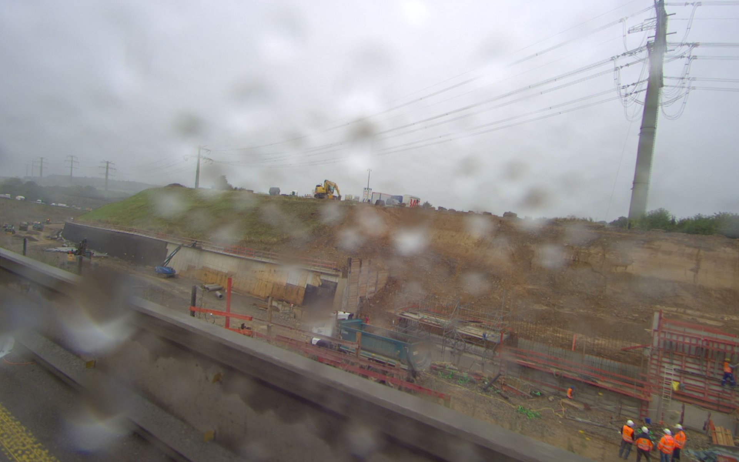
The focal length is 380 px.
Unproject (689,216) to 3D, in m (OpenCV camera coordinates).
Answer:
(56.62, -4.21, 67.63)

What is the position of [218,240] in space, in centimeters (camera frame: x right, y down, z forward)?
(-2732, -9, 6780)

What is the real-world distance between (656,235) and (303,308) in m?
48.0

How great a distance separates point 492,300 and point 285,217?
3824 cm

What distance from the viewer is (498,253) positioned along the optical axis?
53.1 meters

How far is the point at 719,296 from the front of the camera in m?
41.8

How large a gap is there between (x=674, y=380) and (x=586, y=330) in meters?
14.3

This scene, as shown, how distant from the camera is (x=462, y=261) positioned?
5435cm

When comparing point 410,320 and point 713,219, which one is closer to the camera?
point 410,320

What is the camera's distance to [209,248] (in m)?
62.0

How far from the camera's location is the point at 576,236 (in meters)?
55.3

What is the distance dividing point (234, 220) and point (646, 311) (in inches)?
2624

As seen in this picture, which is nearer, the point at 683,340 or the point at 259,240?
the point at 683,340

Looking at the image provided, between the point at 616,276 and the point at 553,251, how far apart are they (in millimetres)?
8327

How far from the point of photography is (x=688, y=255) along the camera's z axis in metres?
47.1

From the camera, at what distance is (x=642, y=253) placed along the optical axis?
4935 centimetres

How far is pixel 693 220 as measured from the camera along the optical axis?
213ft

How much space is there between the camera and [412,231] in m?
61.6

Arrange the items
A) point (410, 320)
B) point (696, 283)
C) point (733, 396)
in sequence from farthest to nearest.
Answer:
point (696, 283), point (410, 320), point (733, 396)

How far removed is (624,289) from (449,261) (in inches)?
847

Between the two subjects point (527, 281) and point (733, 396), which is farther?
point (527, 281)

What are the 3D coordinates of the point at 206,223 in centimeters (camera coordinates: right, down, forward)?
(-3374, -344, 7783)

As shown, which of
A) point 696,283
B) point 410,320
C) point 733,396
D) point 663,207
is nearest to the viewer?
point 733,396
